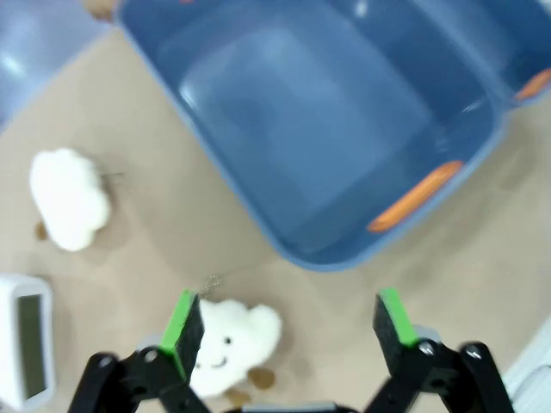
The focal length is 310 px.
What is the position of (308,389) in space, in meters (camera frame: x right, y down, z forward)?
(0.030, 0.157, 0.244)

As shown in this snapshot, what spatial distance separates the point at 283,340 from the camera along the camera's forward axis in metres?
0.250

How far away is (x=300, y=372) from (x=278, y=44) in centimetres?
30.8

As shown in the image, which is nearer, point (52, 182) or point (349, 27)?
point (52, 182)

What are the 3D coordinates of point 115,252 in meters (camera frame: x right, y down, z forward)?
(-0.147, 0.038, 0.261)

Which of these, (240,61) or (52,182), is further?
(240,61)

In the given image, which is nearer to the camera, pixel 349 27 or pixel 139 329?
pixel 139 329

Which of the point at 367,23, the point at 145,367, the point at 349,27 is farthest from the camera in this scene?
the point at 349,27

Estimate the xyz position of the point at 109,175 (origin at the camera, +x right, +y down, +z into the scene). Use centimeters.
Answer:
(-15.9, -3.4, 27.0)

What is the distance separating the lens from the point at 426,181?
7.94 inches

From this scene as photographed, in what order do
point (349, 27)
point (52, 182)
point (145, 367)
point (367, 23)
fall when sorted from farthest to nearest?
1. point (349, 27)
2. point (367, 23)
3. point (52, 182)
4. point (145, 367)

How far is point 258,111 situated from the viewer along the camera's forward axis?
0.885 ft

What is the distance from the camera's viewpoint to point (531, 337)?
24.6 cm

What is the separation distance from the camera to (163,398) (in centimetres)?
7.4

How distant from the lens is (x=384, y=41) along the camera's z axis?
252 millimetres

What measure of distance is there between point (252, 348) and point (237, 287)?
0.185 feet

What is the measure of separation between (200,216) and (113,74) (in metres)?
0.190

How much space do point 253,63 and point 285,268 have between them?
193mm

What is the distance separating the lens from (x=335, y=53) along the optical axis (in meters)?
0.276

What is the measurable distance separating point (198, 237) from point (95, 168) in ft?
0.377

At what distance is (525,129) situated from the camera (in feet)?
0.899

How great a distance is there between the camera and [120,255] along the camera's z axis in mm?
260

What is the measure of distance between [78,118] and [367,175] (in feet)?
0.982
